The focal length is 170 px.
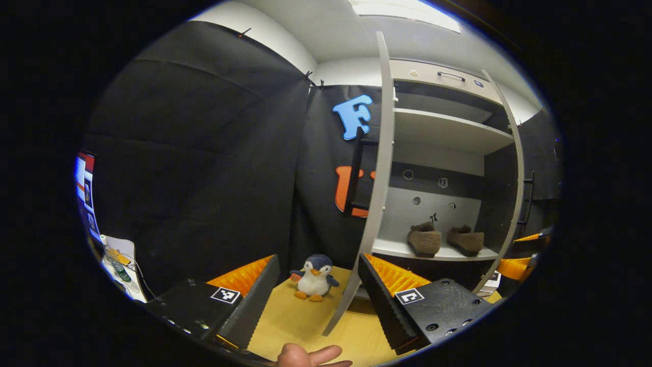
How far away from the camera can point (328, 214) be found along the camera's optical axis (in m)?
0.93

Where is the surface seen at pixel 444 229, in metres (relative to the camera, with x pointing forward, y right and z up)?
(0.518, 0.494, -0.197)

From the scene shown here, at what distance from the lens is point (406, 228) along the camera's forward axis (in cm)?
57.7

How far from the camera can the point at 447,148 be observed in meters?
0.54

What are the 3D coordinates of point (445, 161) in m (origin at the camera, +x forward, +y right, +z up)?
(0.546, 0.513, 0.122)

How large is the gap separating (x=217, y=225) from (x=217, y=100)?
0.64m

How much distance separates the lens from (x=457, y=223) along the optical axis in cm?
50.0

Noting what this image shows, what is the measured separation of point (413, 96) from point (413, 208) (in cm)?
50.1

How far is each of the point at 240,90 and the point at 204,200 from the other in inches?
23.90

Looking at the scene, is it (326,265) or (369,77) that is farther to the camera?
(369,77)

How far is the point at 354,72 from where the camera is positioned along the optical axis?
1015 mm

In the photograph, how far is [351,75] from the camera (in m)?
1.02

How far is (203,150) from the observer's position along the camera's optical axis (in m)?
0.52

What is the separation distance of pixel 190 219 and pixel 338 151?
0.89 m

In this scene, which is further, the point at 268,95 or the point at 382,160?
the point at 268,95

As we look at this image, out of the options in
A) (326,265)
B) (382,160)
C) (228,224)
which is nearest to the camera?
(382,160)

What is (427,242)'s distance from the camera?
32.8 cm

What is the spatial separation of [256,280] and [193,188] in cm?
64.4

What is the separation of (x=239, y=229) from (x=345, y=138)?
2.721 ft

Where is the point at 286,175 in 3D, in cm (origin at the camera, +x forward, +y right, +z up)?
(90.2, -21.9, 7.7)

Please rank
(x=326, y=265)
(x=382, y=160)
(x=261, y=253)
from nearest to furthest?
(x=382, y=160), (x=326, y=265), (x=261, y=253)

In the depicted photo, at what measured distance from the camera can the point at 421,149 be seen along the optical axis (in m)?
0.59

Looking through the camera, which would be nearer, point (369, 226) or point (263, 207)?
point (369, 226)
